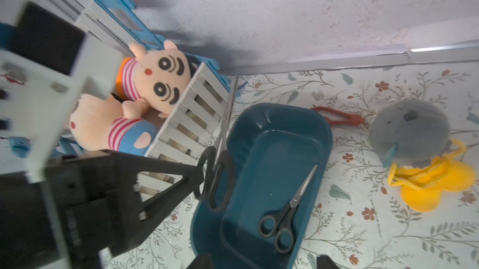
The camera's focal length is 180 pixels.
In a re-render with exponential distance fog, which would show weaker contrast, the grey plush toy near (410, 129) or the dark blue scissors near (277, 221)?

the dark blue scissors

At a constant speed, which of the dark blue scissors near (277, 221) or the grey plush toy near (410, 129) would the camera reach later if heading straight for it?

the dark blue scissors

Copying the photo's arrangement of the dark blue scissors near (277, 221) and the grey plush toy near (410, 129) onto a shelf, which side would the grey plush toy near (410, 129) occupy, left or right?

right

Which side of the grey plush toy near (410, 129), left or right as the camera sees it, would you poke so that it slides farther from the dark blue scissors near (277, 221)?

left

